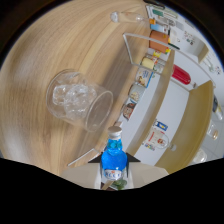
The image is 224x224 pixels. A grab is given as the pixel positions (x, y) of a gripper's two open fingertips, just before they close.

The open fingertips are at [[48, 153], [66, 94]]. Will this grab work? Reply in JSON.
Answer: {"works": false, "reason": "slips"}

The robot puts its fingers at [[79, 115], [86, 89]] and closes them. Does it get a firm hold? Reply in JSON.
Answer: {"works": false, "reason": "too_narrow"}

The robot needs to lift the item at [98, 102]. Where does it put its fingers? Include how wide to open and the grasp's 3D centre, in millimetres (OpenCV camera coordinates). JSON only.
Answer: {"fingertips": [[69, 129], [97, 75]], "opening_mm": 88, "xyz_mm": [-42, -14, 117]}

